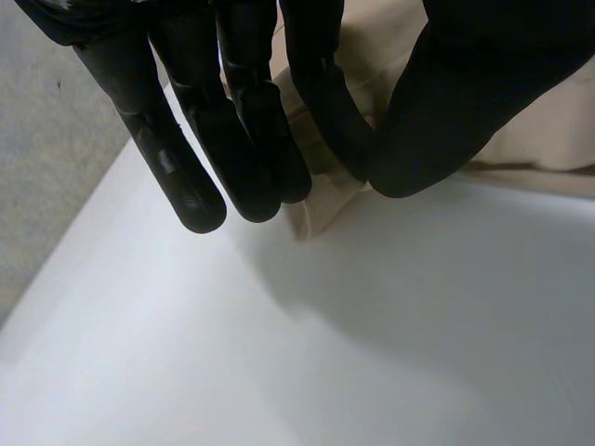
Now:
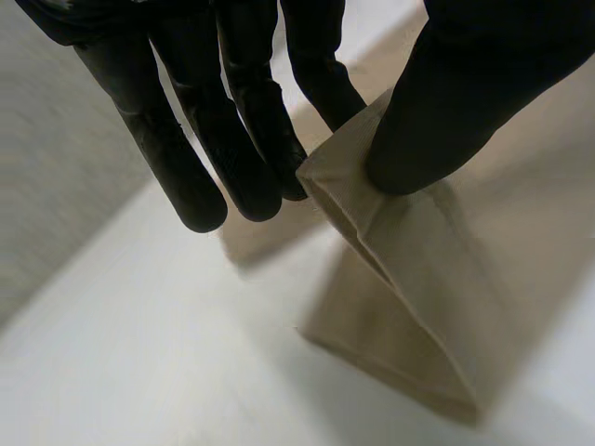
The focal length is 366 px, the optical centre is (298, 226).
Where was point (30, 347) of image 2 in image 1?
[34, 351]
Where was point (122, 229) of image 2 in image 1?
[131, 168]
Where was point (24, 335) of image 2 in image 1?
[26, 333]
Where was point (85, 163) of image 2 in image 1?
[57, 77]
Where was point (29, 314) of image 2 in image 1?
[30, 302]
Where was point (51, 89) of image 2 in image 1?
out of view
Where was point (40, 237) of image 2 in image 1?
[19, 195]
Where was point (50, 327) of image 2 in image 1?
[56, 320]
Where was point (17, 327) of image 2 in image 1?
[18, 320]
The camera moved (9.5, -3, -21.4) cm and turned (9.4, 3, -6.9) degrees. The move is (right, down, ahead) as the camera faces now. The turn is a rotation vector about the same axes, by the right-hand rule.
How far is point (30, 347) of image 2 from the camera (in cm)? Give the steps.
In image 1: (34, 351)
Lens distortion: small
With the camera's turn undone = (34, 351) rotated by (-9.4, -3, 6.9) degrees = (-35, 391)
Parallax in x = -35 - 30 = -65 px
Pixels from centre = -35 - 298 = -333 px
Depth = (focal length × move right - pixels from centre × move ahead) / parallax = (366 × 9.5 - (-333) × (-21.4)) / (-65) = (3477 - 7126.2) / (-65) = -3649.2 / (-65) = 56.1 cm
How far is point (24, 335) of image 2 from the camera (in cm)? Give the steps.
In image 1: (26, 333)
Lens distortion: small
With the camera's turn undone = (26, 333) rotated by (-9.4, -3, 6.9) degrees = (-38, 369)
Parallax in x = -38 - 24 = -62 px
Pixels from centre = -38 - 298 = -336 px
Depth = (focal length × move right - pixels from centre × move ahead) / parallax = (366 × 9.5 - (-336) × (-21.4)) / (-62) = (3477 - 7190.4) / (-62) = -3713.4 / (-62) = 59.9 cm
